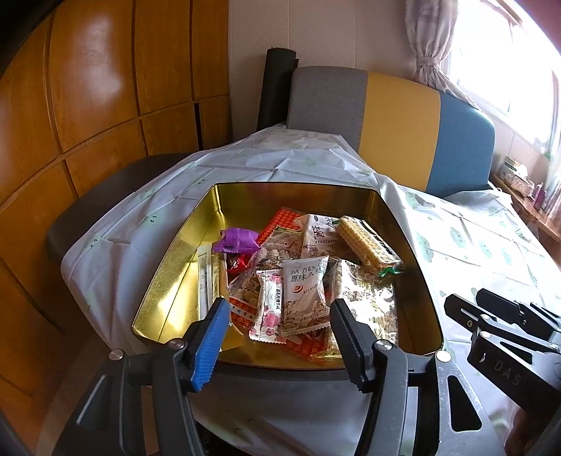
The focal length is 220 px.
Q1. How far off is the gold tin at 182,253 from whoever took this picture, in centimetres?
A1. 25.2 centimetres

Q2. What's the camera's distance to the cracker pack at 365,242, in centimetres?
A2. 21.9 centimetres

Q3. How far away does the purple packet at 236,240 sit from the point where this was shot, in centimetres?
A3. 25.3 centimetres

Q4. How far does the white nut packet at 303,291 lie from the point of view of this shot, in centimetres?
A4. 19.0 centimetres

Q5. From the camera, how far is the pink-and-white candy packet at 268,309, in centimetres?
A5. 18.5 centimetres

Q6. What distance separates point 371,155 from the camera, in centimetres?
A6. 87.1 centimetres

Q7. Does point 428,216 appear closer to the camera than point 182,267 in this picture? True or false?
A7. false

